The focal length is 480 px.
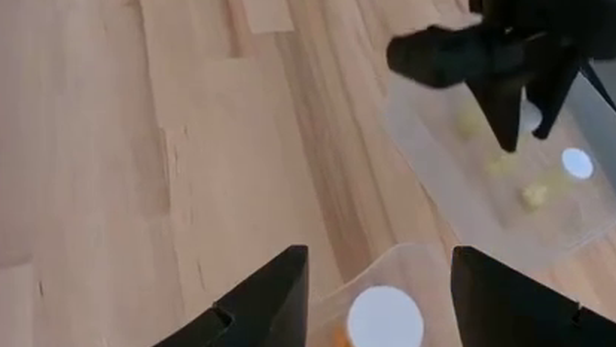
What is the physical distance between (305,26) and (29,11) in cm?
24.0

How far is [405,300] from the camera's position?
278 millimetres

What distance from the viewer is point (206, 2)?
1.527ft

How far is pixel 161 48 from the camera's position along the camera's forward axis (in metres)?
0.432

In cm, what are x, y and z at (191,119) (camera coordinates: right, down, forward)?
(-9.4, -4.3, 40.1)

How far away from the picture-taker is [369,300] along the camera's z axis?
276 mm

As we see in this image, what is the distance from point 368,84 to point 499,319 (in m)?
0.381

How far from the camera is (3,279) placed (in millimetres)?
326

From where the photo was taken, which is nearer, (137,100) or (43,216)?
(43,216)

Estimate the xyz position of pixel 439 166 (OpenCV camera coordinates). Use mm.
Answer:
(114, -6, 412)

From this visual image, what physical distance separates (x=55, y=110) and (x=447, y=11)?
38.4cm

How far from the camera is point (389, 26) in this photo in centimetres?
48.5

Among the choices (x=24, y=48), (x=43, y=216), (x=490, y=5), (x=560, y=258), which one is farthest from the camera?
(x=24, y=48)

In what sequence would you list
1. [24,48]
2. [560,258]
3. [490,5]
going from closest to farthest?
[490,5], [560,258], [24,48]

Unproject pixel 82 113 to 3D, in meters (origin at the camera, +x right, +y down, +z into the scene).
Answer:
(-0.175, -0.046, 0.391)

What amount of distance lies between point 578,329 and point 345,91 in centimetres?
38.5

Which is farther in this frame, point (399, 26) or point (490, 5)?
point (399, 26)

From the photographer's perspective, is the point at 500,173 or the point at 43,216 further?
the point at 500,173

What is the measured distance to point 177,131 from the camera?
395 millimetres

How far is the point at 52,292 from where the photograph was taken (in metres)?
0.325

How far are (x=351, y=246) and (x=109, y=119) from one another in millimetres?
214

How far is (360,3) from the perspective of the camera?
494 mm

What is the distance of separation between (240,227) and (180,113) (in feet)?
0.363
